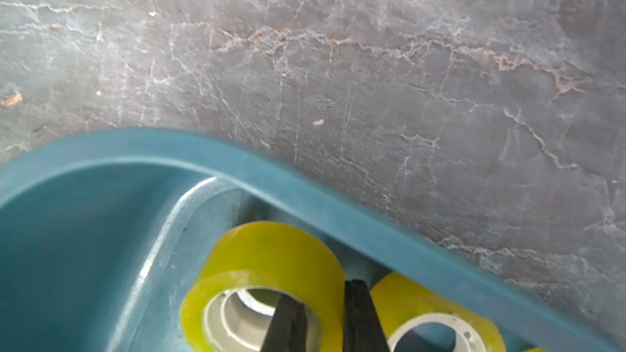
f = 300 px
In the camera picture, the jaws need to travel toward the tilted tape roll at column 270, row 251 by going up.
